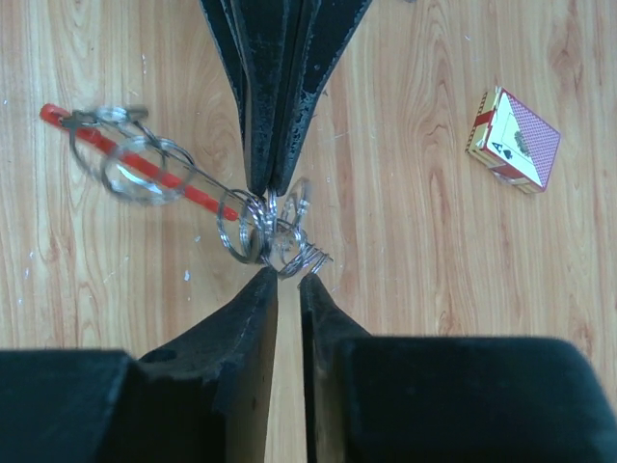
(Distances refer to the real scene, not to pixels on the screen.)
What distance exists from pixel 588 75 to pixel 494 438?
56.4cm

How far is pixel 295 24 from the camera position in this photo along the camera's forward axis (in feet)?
0.30

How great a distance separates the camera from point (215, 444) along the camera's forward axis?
61 millimetres

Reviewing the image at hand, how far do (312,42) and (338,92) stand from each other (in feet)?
0.82

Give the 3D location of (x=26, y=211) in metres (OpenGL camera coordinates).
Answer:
(-0.170, 0.012, -0.246)

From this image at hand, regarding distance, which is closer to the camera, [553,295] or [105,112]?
[105,112]

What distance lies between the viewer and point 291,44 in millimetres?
94

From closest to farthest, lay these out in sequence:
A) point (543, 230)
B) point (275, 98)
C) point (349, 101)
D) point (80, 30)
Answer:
point (275, 98) < point (80, 30) < point (349, 101) < point (543, 230)

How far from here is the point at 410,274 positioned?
35.9 centimetres

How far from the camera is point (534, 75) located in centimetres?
42.9

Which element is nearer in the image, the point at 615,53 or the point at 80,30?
the point at 80,30

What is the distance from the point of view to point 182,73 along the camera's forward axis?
0.28 m

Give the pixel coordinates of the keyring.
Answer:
(258,231)

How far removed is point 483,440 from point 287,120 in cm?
9.3

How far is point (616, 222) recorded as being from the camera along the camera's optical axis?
0.48m

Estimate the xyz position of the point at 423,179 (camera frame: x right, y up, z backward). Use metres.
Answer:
(0.102, 0.046, -0.368)

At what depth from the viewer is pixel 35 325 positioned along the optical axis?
247 mm
